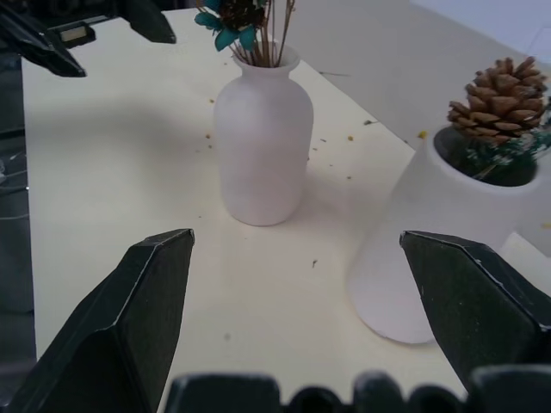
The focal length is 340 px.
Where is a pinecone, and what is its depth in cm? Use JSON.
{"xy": [505, 107], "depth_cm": 15.3}
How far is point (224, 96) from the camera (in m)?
0.249
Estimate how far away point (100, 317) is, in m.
0.058
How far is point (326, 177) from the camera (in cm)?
36.1
